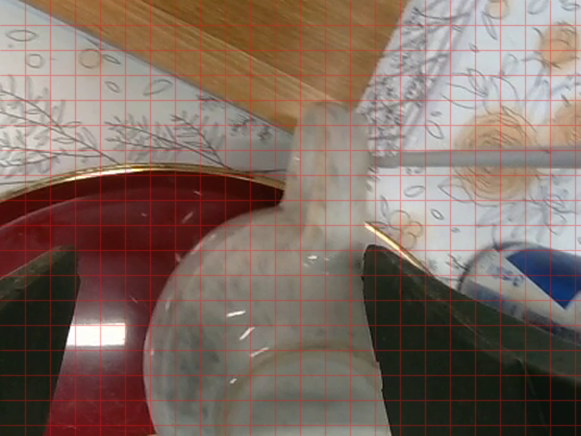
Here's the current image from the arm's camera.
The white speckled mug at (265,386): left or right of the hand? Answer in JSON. {"answer": "right"}
